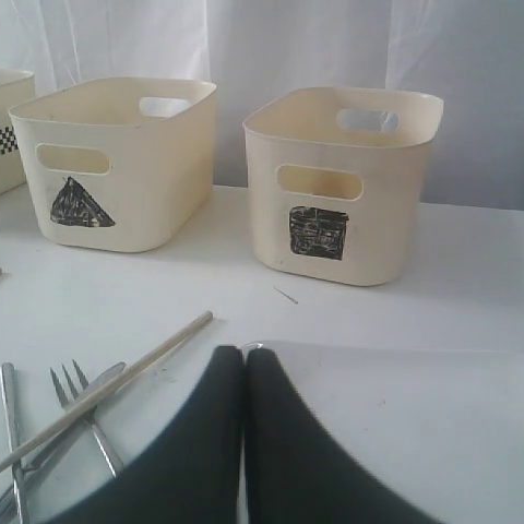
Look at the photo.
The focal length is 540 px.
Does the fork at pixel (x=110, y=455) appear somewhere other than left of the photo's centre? no
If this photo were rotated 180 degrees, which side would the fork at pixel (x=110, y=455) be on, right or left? right
